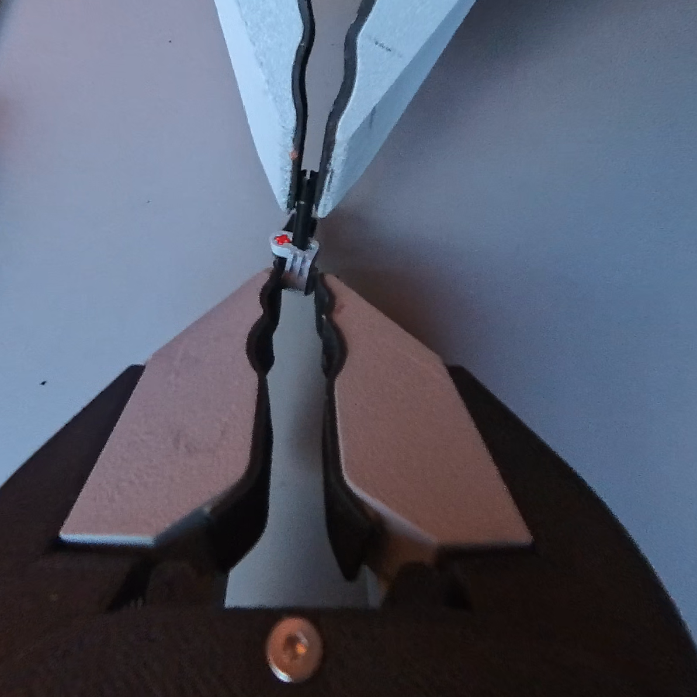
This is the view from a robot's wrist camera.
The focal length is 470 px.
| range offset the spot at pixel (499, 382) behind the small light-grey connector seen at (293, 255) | 2.8 cm |
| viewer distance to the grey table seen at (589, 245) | 17.8 cm |
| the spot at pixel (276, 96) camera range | 10.6 cm |
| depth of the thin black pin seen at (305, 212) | 13.0 cm |
